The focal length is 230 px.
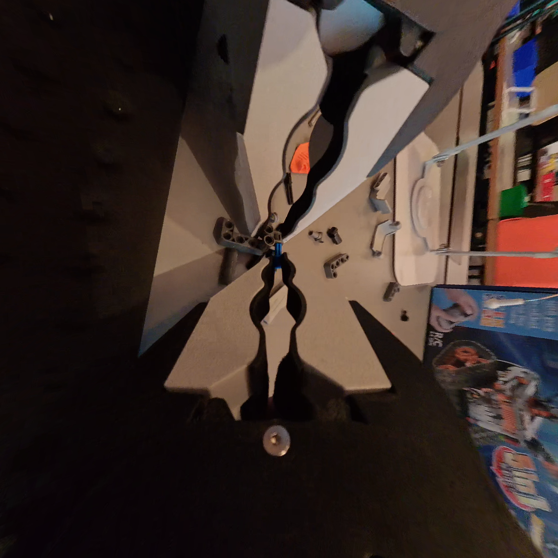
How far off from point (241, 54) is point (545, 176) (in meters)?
4.612

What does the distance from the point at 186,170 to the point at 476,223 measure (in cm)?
208.7

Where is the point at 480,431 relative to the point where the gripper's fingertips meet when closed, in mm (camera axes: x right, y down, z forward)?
(272, 222, 165)

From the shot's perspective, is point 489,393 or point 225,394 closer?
point 225,394

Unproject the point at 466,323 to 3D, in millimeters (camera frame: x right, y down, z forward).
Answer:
(286, 69, 358)

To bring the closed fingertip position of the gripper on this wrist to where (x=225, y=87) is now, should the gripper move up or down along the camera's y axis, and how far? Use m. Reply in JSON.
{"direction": "up", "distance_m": 0.106}

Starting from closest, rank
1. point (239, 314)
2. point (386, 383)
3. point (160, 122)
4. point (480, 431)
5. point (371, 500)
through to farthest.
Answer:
point (371, 500), point (386, 383), point (239, 314), point (160, 122), point (480, 431)

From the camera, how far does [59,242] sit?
0.086 meters

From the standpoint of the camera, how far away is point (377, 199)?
0.253 m

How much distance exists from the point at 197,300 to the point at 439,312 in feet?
1.312

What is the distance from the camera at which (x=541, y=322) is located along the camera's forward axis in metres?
0.304

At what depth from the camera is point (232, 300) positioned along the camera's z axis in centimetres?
9.5

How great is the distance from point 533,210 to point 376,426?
242.6cm

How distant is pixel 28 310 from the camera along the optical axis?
0.266 feet

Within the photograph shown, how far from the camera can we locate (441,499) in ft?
0.137

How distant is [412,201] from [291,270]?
29.5cm

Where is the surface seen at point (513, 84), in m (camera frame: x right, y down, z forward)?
(1.632, -1.354, 1.632)

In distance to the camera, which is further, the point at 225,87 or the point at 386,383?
the point at 225,87

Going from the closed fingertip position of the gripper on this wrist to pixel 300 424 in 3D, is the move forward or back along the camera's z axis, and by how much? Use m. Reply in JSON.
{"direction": "back", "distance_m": 0.100}

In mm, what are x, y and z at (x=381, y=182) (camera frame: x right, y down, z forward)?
(113, -107, 259)

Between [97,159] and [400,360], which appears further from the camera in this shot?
[97,159]

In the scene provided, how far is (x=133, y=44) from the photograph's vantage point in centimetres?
9.9

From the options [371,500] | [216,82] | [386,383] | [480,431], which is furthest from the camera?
[480,431]

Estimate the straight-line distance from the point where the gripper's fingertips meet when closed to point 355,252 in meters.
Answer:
0.128

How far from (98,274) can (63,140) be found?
0.164 ft

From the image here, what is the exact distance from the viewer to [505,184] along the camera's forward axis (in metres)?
1.557

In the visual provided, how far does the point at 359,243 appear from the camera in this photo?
0.832ft
